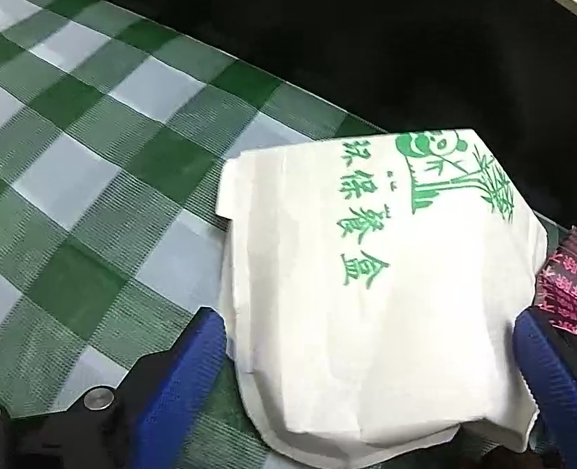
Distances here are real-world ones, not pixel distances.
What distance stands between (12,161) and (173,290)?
3.24 inches

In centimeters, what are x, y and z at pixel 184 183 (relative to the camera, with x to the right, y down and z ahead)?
(-3.8, -1.8, 15.3)

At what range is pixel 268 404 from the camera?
0.348 feet

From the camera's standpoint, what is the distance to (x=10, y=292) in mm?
115

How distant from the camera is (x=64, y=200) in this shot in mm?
137

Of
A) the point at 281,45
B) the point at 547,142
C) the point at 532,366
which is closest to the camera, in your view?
the point at 532,366

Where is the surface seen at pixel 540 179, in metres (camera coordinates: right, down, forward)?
(0.119, -0.025, 0.178)

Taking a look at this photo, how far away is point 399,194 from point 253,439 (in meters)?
0.082

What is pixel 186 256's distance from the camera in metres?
0.139

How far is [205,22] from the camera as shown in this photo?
0.629 ft

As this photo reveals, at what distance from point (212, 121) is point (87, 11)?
109mm

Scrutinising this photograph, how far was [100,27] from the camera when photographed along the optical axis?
0.186m

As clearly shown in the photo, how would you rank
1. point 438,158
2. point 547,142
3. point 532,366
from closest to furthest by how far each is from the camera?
point 532,366 → point 438,158 → point 547,142

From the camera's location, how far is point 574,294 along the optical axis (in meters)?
0.134

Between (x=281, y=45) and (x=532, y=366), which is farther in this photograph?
(x=281, y=45)

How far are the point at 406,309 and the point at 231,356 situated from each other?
5.3 centimetres

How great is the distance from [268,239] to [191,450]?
6.5 cm

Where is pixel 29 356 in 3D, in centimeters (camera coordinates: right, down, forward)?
(-7.8, 3.7, 10.7)

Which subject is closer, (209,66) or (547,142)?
(547,142)

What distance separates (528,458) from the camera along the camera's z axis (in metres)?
0.093

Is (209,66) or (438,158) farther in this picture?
(209,66)

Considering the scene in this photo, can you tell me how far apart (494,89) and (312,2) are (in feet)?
0.282

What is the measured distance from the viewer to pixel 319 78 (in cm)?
19.0
